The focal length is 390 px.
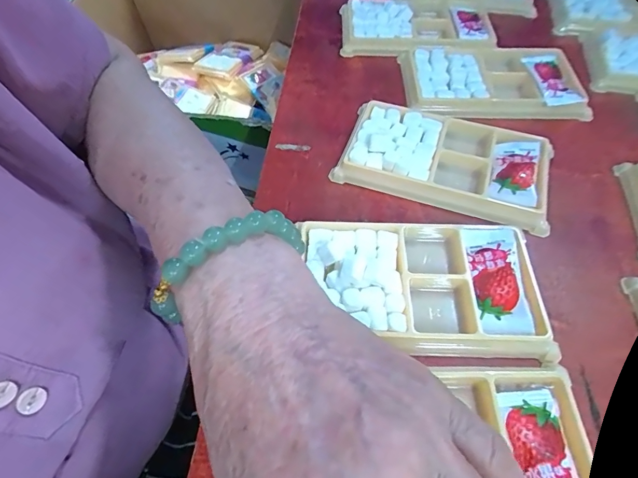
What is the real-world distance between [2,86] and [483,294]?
248mm

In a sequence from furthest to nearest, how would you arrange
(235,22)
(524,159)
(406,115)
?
1. (235,22)
2. (406,115)
3. (524,159)

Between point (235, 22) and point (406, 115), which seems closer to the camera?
point (406, 115)

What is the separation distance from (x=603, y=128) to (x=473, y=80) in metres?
0.102

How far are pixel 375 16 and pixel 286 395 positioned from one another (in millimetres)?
353

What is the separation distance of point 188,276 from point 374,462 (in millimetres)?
91

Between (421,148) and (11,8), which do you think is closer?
(11,8)

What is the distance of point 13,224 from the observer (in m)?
0.175

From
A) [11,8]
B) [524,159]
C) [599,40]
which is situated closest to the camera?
[11,8]

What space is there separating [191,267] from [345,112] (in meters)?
0.203

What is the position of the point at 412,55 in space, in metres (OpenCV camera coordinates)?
(0.078, -0.153, 0.322)

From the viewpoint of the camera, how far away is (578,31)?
36.0 centimetres

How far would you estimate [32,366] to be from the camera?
0.612 feet

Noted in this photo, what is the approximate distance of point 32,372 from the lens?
0.614 ft

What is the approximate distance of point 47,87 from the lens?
0.617 ft

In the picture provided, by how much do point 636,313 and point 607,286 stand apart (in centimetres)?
1.9

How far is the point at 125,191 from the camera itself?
0.199 metres

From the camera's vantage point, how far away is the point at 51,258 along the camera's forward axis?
0.623ft

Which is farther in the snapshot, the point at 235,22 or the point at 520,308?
the point at 235,22

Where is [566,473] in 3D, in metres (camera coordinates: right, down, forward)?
(0.100, 0.095, 0.157)

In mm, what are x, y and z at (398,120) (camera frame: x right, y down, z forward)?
(58, -86, 280)

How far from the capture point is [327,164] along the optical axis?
0.273 metres

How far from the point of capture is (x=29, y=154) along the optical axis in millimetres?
190
